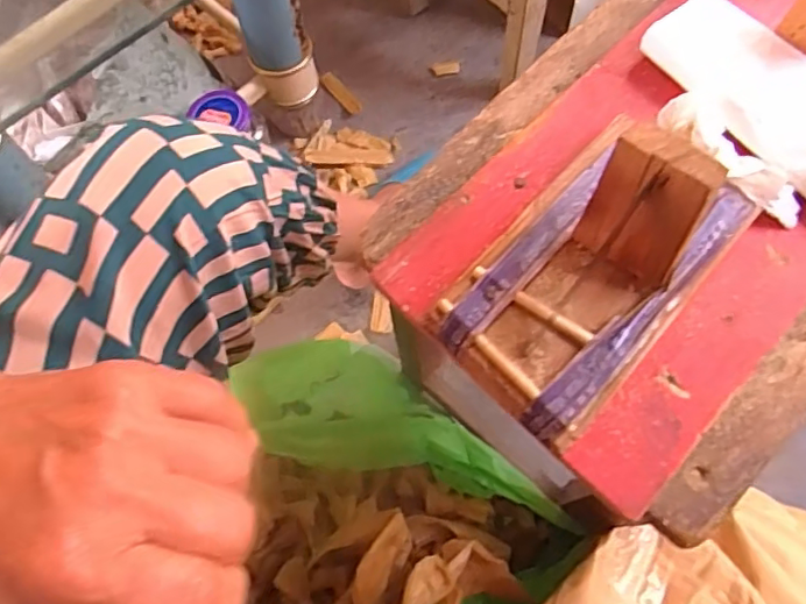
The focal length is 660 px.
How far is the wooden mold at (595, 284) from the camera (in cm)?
30.4
